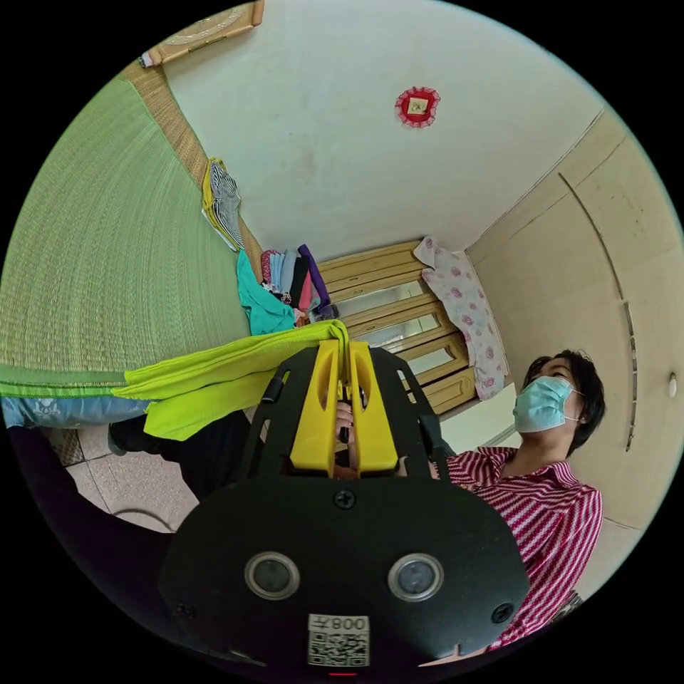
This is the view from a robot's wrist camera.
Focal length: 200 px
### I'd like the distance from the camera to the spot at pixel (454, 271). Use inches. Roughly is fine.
Somewhere near 84 in.

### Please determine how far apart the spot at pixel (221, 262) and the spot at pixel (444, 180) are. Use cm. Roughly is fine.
Straight line: 186 cm.

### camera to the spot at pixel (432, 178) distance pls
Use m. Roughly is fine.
1.21 m or so.

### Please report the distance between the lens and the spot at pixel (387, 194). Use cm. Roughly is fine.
Around 135 cm.

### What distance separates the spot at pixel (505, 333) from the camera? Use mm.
The depth is 2628 mm.

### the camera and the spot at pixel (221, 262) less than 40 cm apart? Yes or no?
no

